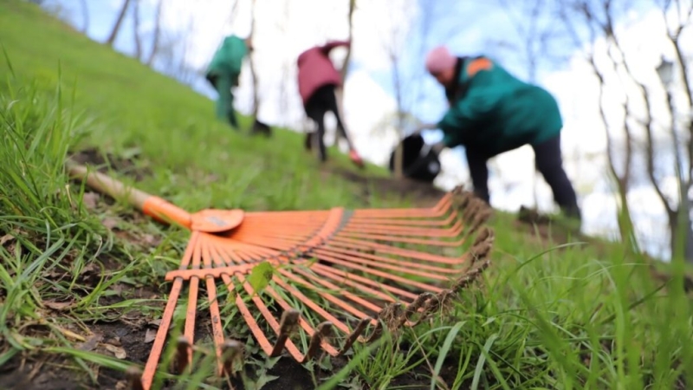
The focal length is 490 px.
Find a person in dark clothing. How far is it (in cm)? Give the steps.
Location: (498, 120)
Opposite edges: (429, 53), (579, 211)
Size in the image = √((579 − 429)² + (211 − 53)²) = 218 px
Real size ≈ 138.7 cm
Distance from the camera = focal length × real size / size in the image = 490 × 138.7 / 218 = 311.8 cm
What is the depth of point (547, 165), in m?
3.05
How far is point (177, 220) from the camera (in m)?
1.83
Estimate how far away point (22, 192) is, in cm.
140.6
